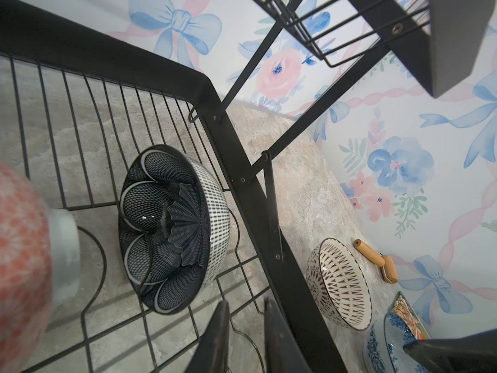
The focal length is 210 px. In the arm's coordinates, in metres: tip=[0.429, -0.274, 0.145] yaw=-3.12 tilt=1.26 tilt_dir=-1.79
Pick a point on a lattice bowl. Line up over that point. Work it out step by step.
Lattice bowl: at (174, 213)
Where the gripper would land: (159, 340)
Error right in the picture ≈ -0.024 m (as if seen from straight overhead; perspective puts the point's pixel right of the landing spot)
Error up in the picture ≈ 0.085 m
Picture right, in the arm's axes = (cos(yaw), sin(yaw)) = (cos(-3.12), sin(-3.12)) = (-1.000, -0.022)
Picture up, in the arm's axes = (-sin(yaw), cos(yaw)) = (0.022, -1.000)
Move = error right · picture right + error up · picture up = -0.024 · (-1.000, -0.022) + 0.085 · (0.022, -1.000) = (0.026, -0.084) m
Target = tip + move = (0.429, -0.274) + (0.026, -0.084) = (0.455, -0.358) m
Distance to move = √(0.026² + (-0.084)²) = 0.088 m
Lined up already (within 0.02 m)? 0.088 ≥ 0.02, so no
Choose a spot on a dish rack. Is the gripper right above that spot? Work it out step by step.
Dish rack: at (6, 29)
Where the gripper would land: (159, 340)
Error right in the picture ≈ -0.194 m
Error up in the picture ≈ 0.184 m
Picture right, in the arm's axes = (cos(yaw), sin(yaw)) = (cos(-3.12), sin(-3.12)) = (-1.000, -0.022)
Picture up, in the arm's axes = (-sin(yaw), cos(yaw)) = (0.022, -1.000)
Move = error right · picture right + error up · picture up = -0.194 · (-1.000, -0.022) + 0.184 · (0.022, -1.000) = (0.198, -0.180) m
Target = tip + move = (0.429, -0.274) + (0.198, -0.180) = (0.627, -0.454) m
Distance to move = √(0.198² + (-0.180)²) = 0.268 m
Lined up (within 0.02 m)? 0.268 ≥ 0.02, so no
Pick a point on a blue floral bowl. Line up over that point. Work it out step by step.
Blue floral bowl: at (385, 351)
Where the gripper would land: (159, 340)
Error right in the picture ≈ 0.289 m
Error up in the picture ≈ 0.003 m
Picture right, in the arm's axes = (cos(yaw), sin(yaw)) = (cos(-3.12), sin(-3.12)) = (-1.000, -0.022)
Picture up, in the arm's axes = (-sin(yaw), cos(yaw)) = (0.022, -1.000)
Move = error right · picture right + error up · picture up = 0.289 · (-1.000, -0.022) + 0.003 · (0.022, -1.000) = (-0.289, -0.009) m
Target = tip + move = (0.429, -0.274) + (-0.289, -0.009) = (0.140, -0.283) m
Distance to move = √((-0.289)² + (-0.009)²) = 0.289 m
Lined up already (within 0.02 m)? 0.289 ≥ 0.02, so no
